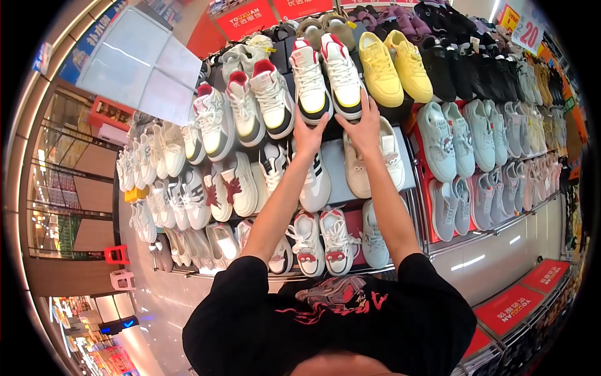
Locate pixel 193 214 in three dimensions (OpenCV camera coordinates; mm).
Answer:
(-408, 102, 641)

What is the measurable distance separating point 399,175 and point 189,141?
66.9 centimetres

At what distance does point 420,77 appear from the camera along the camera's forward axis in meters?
0.387

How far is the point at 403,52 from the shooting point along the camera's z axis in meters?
0.375

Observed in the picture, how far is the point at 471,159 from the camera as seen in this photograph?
0.438m

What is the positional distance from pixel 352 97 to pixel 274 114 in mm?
214

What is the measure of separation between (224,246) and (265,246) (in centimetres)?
41.7

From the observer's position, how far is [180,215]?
65.4 centimetres

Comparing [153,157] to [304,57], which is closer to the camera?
[304,57]

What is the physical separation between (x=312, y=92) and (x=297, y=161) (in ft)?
0.637

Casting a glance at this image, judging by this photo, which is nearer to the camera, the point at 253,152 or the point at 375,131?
the point at 375,131

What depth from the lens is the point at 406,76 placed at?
407 millimetres

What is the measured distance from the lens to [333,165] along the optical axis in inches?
23.81

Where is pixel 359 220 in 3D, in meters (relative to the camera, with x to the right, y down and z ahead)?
(0.207, 0.118, 0.666)

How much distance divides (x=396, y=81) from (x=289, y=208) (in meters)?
0.432

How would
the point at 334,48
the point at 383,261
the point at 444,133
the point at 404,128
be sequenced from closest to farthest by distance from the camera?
the point at 334,48
the point at 444,133
the point at 383,261
the point at 404,128

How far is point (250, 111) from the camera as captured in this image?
49.9cm

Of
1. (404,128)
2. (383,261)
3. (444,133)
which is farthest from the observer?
(404,128)

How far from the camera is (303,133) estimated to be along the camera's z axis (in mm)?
449

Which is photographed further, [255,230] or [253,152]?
[253,152]

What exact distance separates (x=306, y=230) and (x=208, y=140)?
42.9 centimetres

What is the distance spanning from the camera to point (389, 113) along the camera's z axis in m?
0.606

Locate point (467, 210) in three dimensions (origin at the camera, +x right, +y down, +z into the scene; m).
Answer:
(0.601, 0.082, 0.499)
